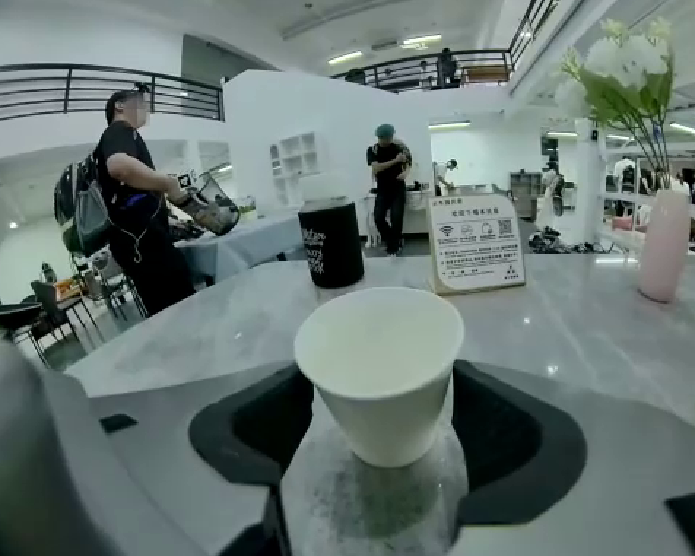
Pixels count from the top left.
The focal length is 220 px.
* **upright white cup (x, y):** x=380, y=368
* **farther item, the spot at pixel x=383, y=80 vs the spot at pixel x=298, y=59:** spot at pixel x=298, y=59
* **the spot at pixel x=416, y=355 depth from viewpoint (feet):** 0.2
